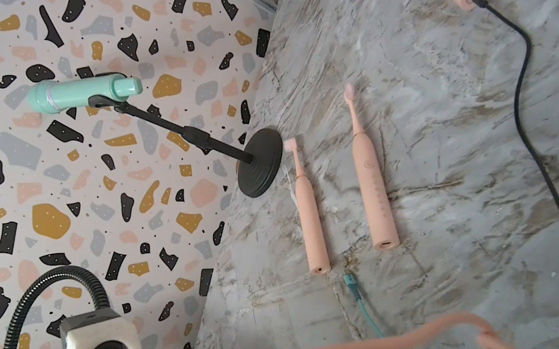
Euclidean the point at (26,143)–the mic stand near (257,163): 394 millimeters
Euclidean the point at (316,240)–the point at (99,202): 420 millimeters
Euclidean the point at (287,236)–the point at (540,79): 310 millimeters
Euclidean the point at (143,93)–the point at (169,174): 150 millimeters
